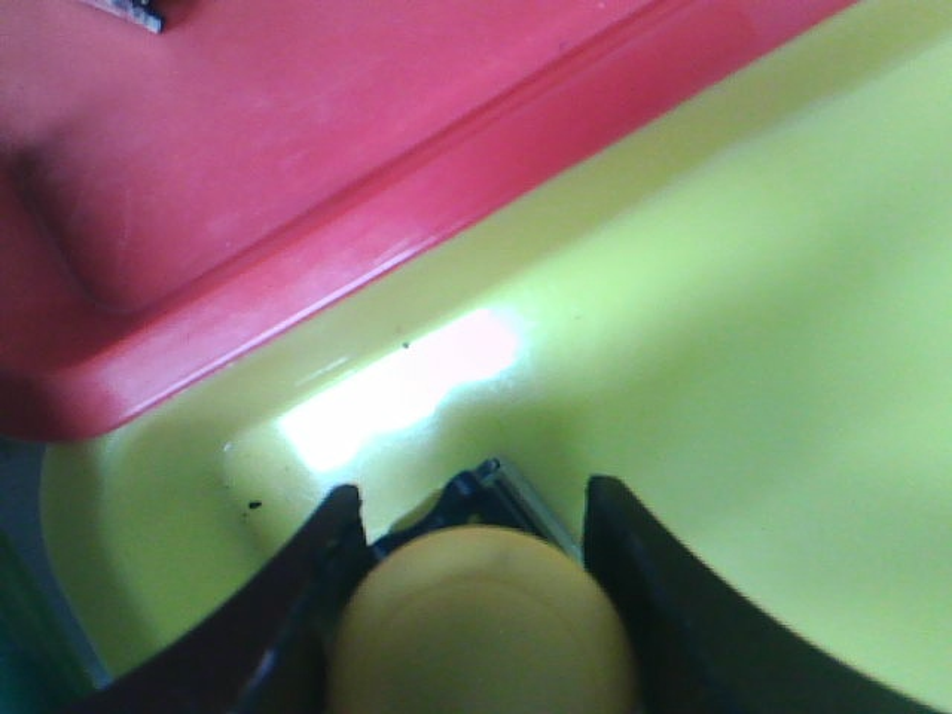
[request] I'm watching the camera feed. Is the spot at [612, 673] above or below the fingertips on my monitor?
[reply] below
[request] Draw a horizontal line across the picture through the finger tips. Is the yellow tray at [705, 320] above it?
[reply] yes
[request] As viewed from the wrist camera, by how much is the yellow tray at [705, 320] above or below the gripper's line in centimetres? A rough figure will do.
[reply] 2 up
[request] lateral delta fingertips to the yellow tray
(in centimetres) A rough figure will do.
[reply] 5 right
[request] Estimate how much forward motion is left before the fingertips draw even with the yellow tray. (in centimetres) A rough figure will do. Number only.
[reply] 5
